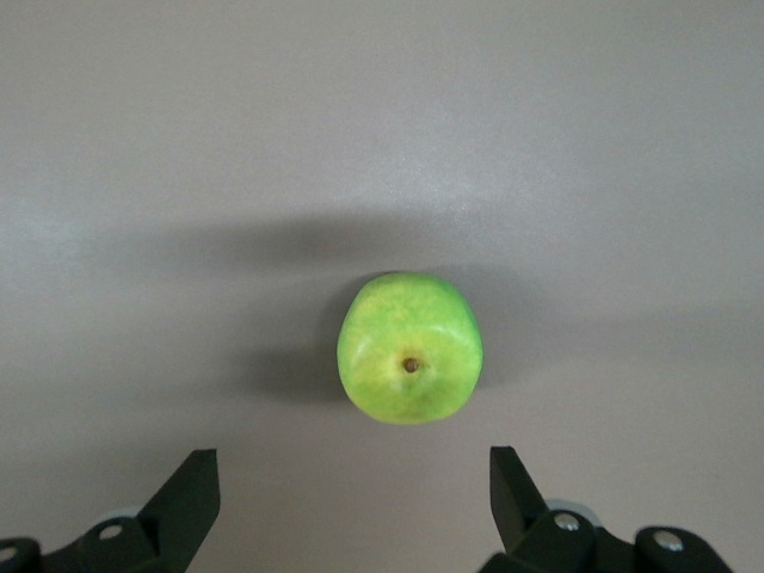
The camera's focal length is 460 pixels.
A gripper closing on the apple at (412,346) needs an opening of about 3.0 inches.
